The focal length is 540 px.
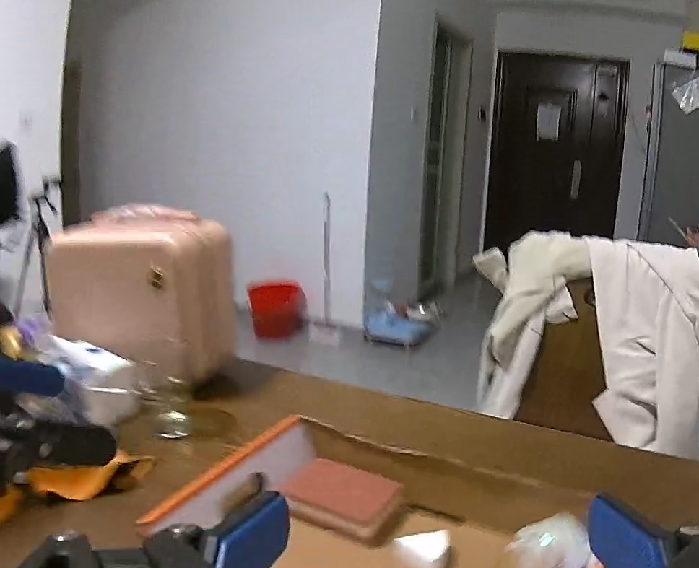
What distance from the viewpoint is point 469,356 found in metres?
2.93

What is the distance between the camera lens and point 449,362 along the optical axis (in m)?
2.83

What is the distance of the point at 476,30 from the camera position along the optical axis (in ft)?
13.16

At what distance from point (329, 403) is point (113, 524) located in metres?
0.35

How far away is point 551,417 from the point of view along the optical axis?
1.12 metres

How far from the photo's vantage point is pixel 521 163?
4.54 m

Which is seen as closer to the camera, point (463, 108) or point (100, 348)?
point (100, 348)

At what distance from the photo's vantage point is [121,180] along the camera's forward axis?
3854 mm

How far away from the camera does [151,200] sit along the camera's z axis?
12.231ft

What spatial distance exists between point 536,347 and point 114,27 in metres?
4.09

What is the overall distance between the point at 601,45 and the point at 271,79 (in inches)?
111.54

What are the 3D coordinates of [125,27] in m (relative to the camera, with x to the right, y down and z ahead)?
(-1.794, -2.030, 3.596)

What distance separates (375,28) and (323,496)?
2.75 m

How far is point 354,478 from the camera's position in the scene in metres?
0.50

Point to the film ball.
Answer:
(548, 550)

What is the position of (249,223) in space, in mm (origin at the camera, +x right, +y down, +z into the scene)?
(-630, -388, 3335)

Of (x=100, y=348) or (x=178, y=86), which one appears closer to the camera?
(x=100, y=348)

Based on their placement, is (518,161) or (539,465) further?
(518,161)
